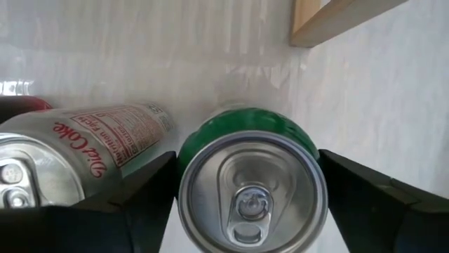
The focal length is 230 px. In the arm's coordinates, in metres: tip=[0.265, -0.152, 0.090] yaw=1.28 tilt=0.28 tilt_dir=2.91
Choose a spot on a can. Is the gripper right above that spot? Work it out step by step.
Can: at (253, 194)
Spot straight below the gripper: (244, 164)
Error right in the image ≈ 0.001 m
Error up in the image ≈ -0.005 m
Image right, in the arm's axes = (cos(yaw), sin(yaw)) = (cos(1.28), sin(1.28)) = (0.287, 0.958)
Image up, in the arm's axes = (-sin(yaw), cos(yaw)) = (-0.958, 0.287)
Move = error right * image right + error up * image up = 0.001 * (0.287, 0.958) + (-0.005) * (-0.958, 0.287) = (0.005, 0.000) m
Goal = tip + move = (0.265, -0.152) + (0.005, 0.000) = (0.270, -0.152) m
Distance to move = sqrt(0.005^2 + 0.000^2) = 0.005 m
Lined up (within 0.02 m)? 0.005 < 0.02, so yes
